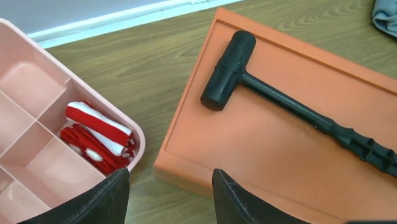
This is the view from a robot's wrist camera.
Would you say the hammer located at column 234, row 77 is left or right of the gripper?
Right

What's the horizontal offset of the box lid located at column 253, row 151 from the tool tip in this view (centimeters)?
6.8 centimeters right

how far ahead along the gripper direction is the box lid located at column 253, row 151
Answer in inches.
2.3 inches

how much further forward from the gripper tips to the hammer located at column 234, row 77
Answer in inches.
3.9 inches

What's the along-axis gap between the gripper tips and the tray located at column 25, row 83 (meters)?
0.212 meters

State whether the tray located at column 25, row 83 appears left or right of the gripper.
Left

